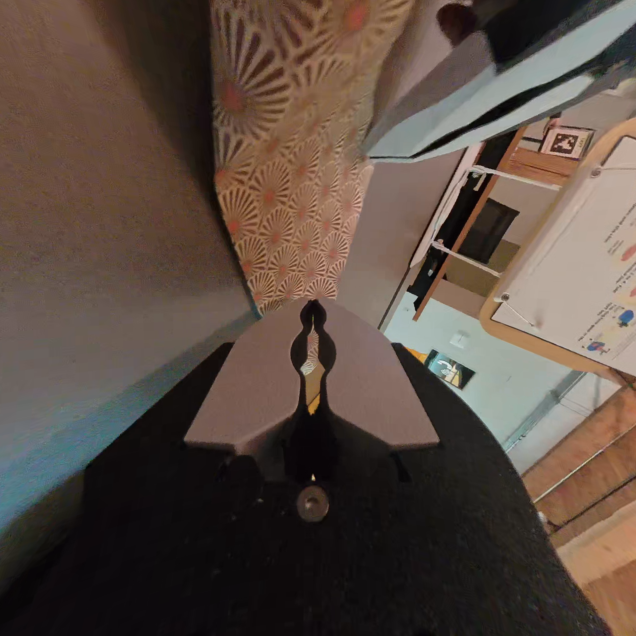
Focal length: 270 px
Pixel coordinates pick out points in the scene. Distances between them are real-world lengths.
need distance pixel (568, 515) to pixel (329, 392)
208.1 inches
How much distance separates the camera from pixel (60, 544)?
3.5 inches
Find the depth of pixel (279, 472).
7.0 inches
Find the depth of pixel (568, 515).
136.4 inches
How far does the camera sit from pixel (383, 77)?
4.1 inches
State how much farther from the camera pixel (537, 295) is than pixel (329, 392).
14.5 inches
